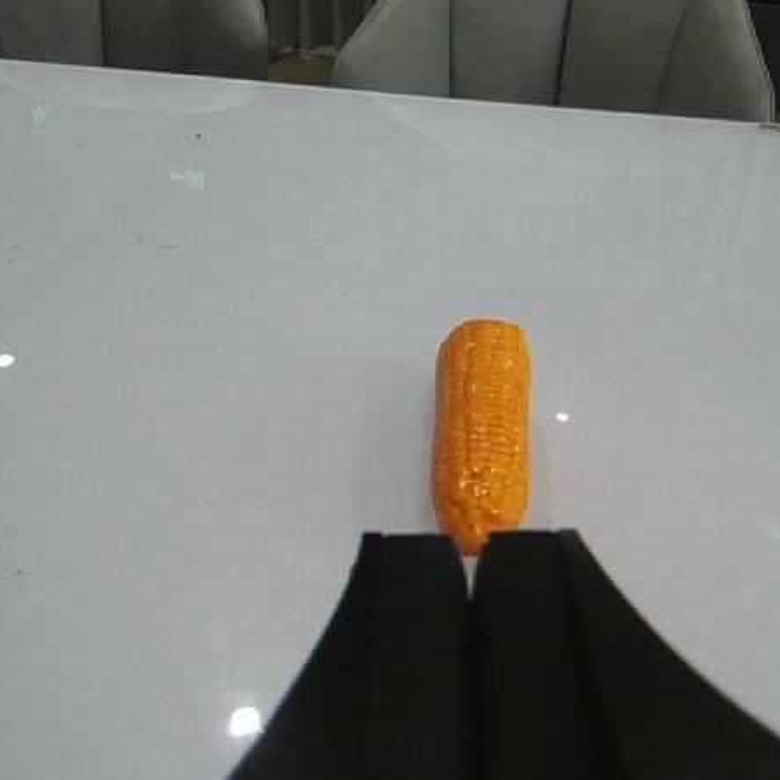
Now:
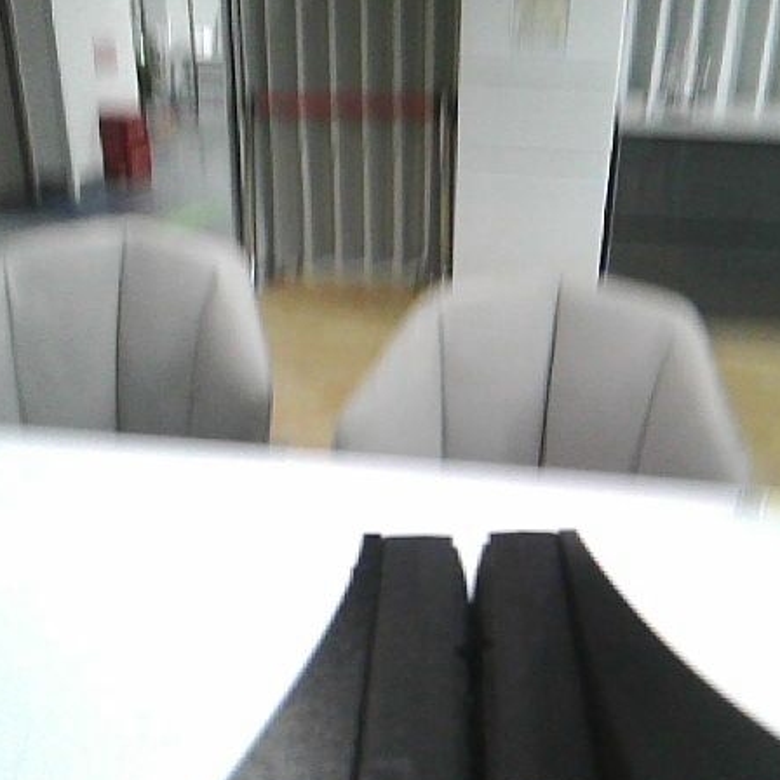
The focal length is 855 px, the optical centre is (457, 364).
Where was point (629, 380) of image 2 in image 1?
[653, 14]
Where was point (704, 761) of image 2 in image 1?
on the gripper
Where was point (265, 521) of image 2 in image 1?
[263, 116]
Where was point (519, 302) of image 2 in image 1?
out of view
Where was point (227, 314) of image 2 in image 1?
out of view
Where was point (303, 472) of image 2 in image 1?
[303, 89]
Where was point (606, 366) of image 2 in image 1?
[630, 1]
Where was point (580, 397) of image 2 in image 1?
[599, 39]
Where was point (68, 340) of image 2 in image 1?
out of view
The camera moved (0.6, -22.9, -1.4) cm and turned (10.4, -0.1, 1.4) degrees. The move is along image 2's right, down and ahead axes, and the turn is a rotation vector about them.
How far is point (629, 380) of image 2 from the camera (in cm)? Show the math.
Match in image 1: (653, 14)
Lens distortion: small
Without the rotation = (653, 14) rotated by (-10.4, 0.1, -1.4) degrees = (637, 180)
Disparity in y = 180 − 380 = -200 px
Pixels from centre = 180 − 364 = -184 px
Depth = (focal length × move down − pixels from centre × move ahead) / disparity = (855 × (-22.9) − (-184) × (-1.4)) / (-200) = (-19579.5 − 257.6) / (-200) = -19837.1 / (-200) = 99.2 cm
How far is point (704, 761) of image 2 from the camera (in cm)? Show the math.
Match in image 1: it moves with the camera, so can't triangulate
Estimated depth ≈ 7.4 cm
